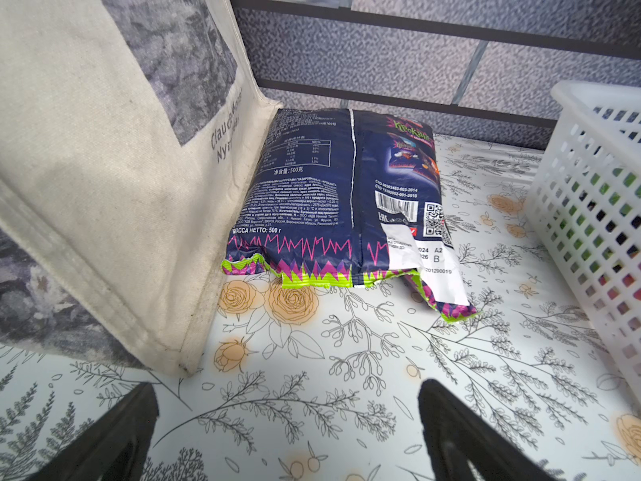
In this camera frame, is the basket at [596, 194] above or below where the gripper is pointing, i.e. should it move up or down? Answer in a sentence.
Move up in the image.
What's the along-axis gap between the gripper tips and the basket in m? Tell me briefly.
0.121 m.
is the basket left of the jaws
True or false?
false
